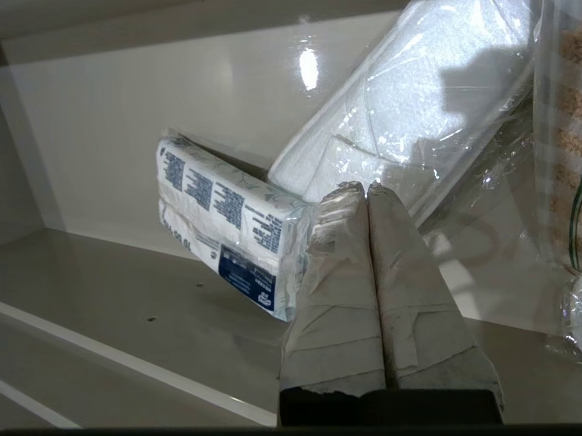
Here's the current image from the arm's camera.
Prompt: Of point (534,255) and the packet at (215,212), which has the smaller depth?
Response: point (534,255)

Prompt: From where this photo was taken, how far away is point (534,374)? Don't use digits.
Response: twenty-six centimetres

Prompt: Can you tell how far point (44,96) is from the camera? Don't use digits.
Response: fifty-four centimetres

